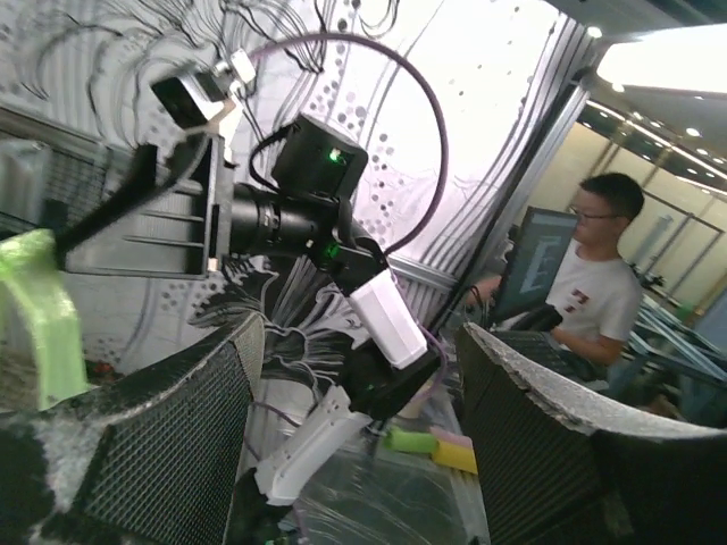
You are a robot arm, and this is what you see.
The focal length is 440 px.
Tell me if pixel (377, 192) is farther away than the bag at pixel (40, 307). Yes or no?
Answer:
Yes.
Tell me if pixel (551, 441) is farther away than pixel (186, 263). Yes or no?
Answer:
No.
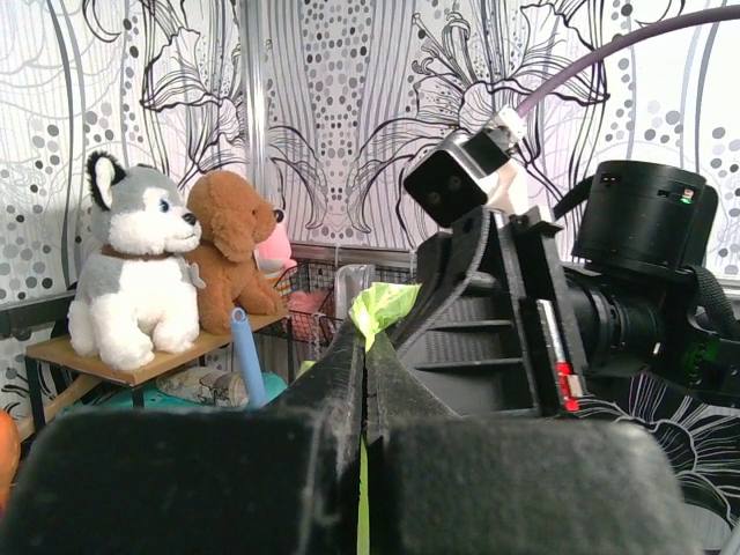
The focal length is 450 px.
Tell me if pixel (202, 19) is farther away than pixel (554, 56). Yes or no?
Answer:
Yes.
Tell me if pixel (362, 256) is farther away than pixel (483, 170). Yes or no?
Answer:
Yes.
